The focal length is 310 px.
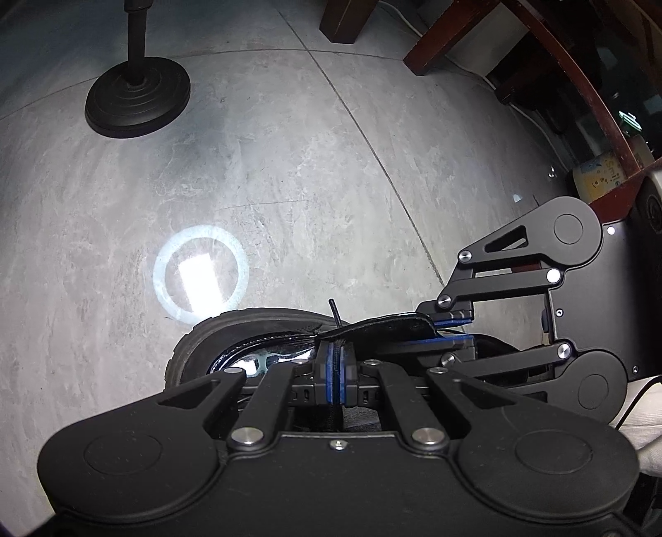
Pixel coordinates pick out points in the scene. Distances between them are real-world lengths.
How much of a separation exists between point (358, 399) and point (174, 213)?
0.202 m

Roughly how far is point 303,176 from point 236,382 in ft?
0.753

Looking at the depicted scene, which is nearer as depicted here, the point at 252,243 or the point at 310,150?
the point at 252,243

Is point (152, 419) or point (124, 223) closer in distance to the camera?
point (152, 419)

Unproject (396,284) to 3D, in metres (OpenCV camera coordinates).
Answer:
(0.055, 0.014, 0.290)

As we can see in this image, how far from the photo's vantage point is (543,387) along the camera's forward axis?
0.382ft

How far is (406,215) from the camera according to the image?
32.4 cm

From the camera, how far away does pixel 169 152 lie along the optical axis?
8.96 inches

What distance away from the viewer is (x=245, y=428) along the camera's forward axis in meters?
0.061

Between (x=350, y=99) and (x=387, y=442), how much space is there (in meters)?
0.381

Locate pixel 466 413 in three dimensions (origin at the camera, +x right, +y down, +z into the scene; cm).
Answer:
(3.2, 3.6, 6.6)

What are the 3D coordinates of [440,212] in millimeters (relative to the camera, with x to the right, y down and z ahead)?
(121, -68, 350)

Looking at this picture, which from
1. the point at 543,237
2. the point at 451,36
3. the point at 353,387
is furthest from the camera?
the point at 451,36

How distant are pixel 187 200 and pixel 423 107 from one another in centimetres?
37.1

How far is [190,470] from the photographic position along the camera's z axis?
45 millimetres

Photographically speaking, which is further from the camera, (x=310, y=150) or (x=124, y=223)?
(x=310, y=150)

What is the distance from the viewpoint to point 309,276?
0.254 m

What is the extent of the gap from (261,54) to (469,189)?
0.333 meters

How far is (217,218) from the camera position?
23.3cm

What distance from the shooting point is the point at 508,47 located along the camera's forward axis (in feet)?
1.597

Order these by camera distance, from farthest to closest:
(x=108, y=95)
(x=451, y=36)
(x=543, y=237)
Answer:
(x=451, y=36)
(x=108, y=95)
(x=543, y=237)

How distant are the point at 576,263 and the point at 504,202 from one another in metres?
0.357

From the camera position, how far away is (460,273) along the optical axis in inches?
6.53
